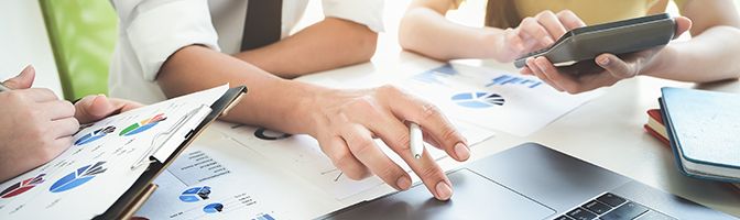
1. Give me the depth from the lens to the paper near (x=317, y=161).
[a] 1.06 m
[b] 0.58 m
[a]
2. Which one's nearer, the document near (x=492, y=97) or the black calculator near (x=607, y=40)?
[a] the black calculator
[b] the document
[a]
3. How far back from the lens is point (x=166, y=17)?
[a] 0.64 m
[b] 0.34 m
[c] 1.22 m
[c]
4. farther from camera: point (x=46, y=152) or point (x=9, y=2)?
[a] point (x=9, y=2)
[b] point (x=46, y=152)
[a]
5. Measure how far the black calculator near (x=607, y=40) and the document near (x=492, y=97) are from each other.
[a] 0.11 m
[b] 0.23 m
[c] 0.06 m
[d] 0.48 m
[b]
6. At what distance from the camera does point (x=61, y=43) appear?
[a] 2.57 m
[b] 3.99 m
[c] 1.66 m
[c]
